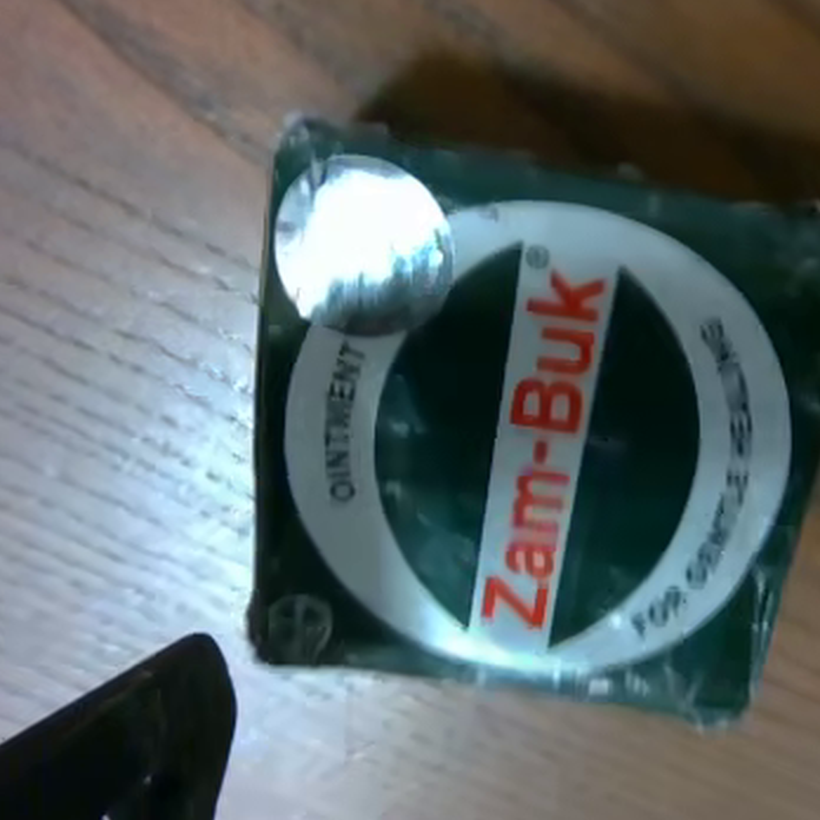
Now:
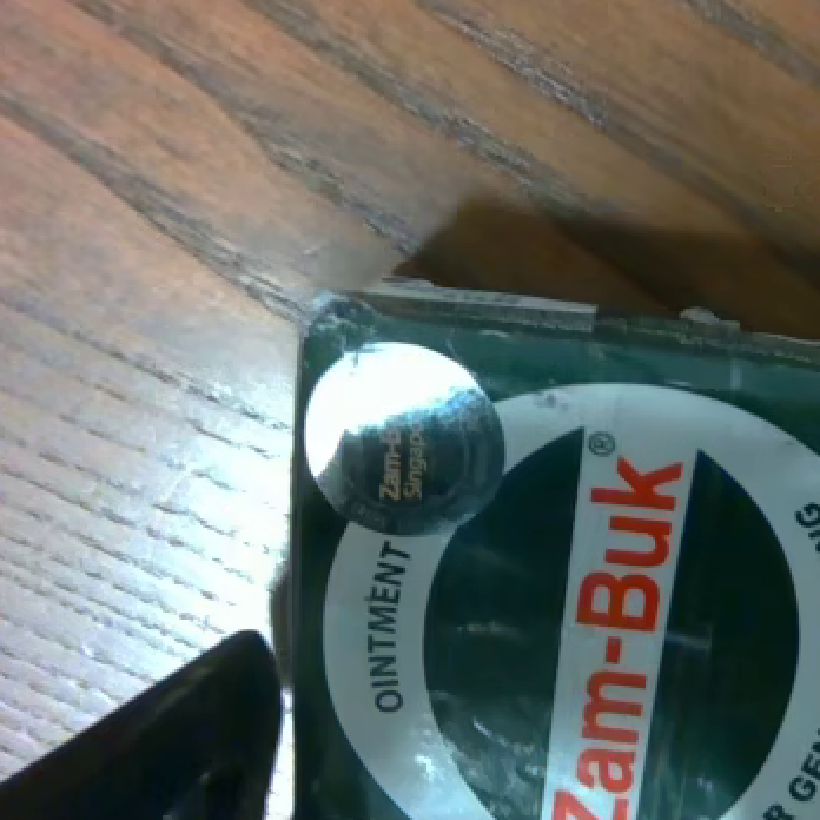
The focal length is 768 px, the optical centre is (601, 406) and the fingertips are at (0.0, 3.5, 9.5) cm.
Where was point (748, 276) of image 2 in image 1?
[676, 143]
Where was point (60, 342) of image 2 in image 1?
[24, 167]
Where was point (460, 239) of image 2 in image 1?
[414, 90]
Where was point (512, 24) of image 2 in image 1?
out of view
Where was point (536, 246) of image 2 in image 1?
[485, 103]
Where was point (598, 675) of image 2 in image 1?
[527, 472]
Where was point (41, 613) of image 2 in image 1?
[3, 434]
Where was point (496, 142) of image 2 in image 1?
[452, 0]
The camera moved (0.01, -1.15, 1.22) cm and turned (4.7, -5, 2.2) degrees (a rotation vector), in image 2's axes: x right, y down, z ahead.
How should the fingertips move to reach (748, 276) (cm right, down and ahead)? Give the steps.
In image 1: (676, 143)
Lens distortion: small
With the camera's turn undone = (676, 143) rotated by (-4.7, 5, -2.2) degrees = (733, 205)
Parallax in y = 205 − 276 = -71 px
Pixels from centre = 205 − 406 = -201 px
Depth = (focal length × move down − pixels from centre × move ahead) / parallax = (768 × (-1.15) − (-201) × 1.22) / (-71) = (-883.2 − (-245.22)) / (-71) = -637.98 / (-71) = 9.0 cm
Right of the camera = (x − centre x) × depth / focal length = (748 − 601) × 9.0 / 768 = 1.7 cm
Down from the camera = (y − centre y) × depth / focal length = (276 − 406) × 9.0 / 768 = -1.5 cm
From the fingertips = (right, down, depth) − fingertips = (1.7, -1.5, 9.0) − (0.0, 3.5, 9.5) = (1.7, -5.0, -0.5) cm
Between the fingers? no
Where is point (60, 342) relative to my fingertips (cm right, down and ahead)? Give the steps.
In image 1: (24, 167)
Lens distortion: small
With the camera's turn undone = (24, 167) rotated by (-4.7, 5, -2.2) degrees = (126, 265)
Parallax in y = 265 − 342 = -77 px
Pixels from centre = 265 − 406 = -141 px
Depth = (focal length × move down − pixels from centre × move ahead) / parallax = (768 × (-1.15) − (-141) × 1.22) / (-77) = (-883.2 − (-172.02)) / (-77) = -711.18 / (-77) = 9.2 cm
Right of the camera = (x − centre x) × depth / focal length = (60 − 601) × 9.2 / 768 = -6.5 cm
Down from the camera = (y − centre y) × depth / focal length = (342 − 406) × 9.2 / 768 = -0.8 cm
From the fingertips = (right, down, depth) − fingertips = (-6.5, -0.8, 9.2) − (0.0, 3.5, 9.5) = (-6.5, -4.3, -0.3) cm
Between the fingers? no
